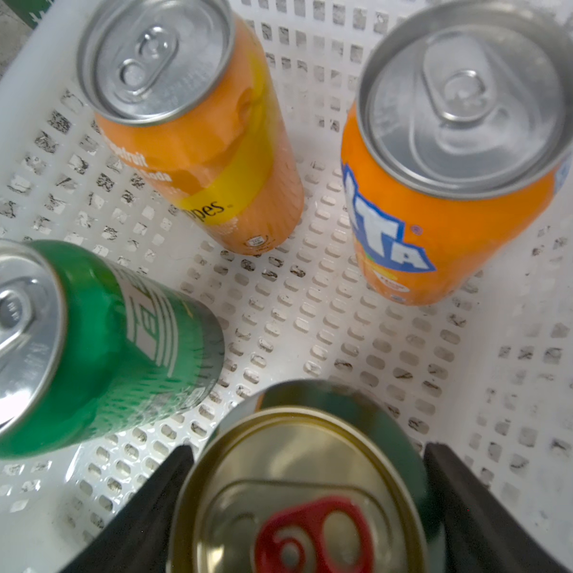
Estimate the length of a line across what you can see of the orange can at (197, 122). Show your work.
True size ≈ 5.9 cm
Edge pixels: (111, 148), (276, 100)
Size in pixels = √((276 - 111)² + (148 - 100)²) = 172 px
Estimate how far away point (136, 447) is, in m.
0.19
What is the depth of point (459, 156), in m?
0.08
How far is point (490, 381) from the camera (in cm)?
16.7
